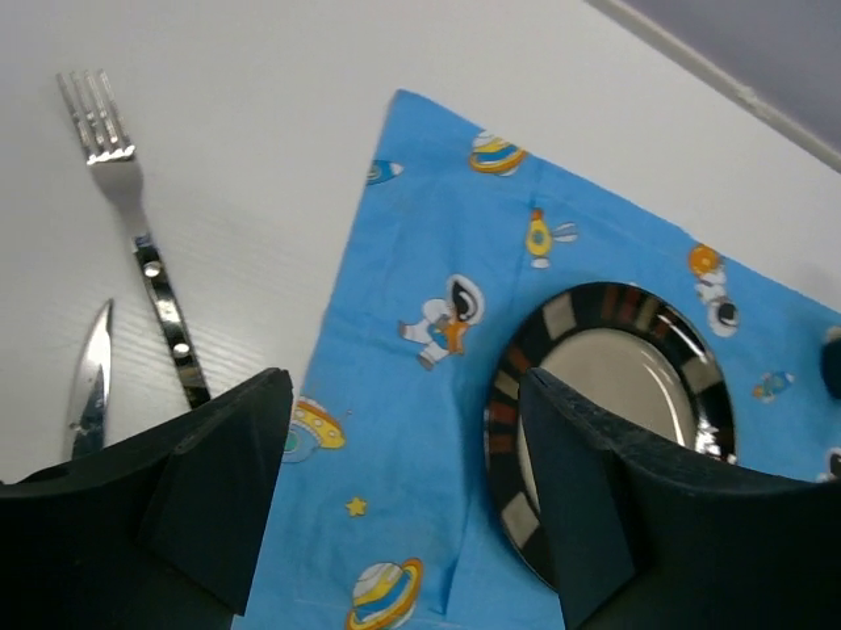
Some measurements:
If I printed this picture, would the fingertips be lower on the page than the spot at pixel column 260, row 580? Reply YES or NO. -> NO
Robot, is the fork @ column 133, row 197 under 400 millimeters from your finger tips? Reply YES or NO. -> YES
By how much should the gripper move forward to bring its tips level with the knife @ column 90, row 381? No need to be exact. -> around 62 millimeters
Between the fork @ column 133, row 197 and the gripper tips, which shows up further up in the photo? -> the fork @ column 133, row 197
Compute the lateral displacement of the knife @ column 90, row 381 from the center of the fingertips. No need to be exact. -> left by 168 millimeters
